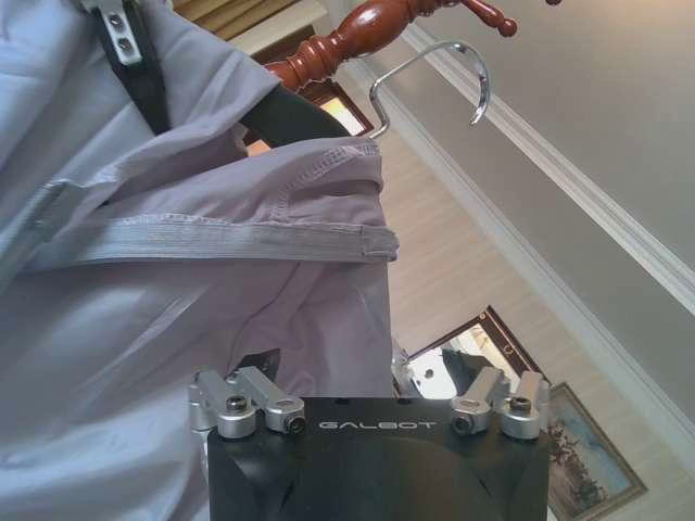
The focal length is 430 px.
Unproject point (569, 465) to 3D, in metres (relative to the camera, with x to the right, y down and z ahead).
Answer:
(1.597, 1.425, 2.962)

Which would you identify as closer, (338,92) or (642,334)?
(642,334)

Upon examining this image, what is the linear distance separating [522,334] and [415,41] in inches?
104.30

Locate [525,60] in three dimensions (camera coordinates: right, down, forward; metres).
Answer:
(1.161, -1.296, 2.684)

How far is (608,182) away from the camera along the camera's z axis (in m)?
2.599

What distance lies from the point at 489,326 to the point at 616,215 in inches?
50.05

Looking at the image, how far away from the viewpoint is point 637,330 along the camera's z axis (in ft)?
9.498

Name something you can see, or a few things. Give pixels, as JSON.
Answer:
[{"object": "hanger", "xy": [288, 113]}]

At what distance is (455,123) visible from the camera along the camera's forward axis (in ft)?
12.284

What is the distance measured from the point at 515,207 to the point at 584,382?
147.6 cm

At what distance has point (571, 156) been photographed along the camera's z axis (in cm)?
278.3

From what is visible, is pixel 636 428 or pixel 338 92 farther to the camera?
pixel 338 92

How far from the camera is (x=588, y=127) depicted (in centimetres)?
250.5

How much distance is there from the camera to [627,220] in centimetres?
258.7

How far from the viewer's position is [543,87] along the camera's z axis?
8.745 ft

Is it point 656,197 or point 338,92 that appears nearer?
point 656,197

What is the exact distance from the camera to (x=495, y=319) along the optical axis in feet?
11.361

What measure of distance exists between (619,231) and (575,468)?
1674mm
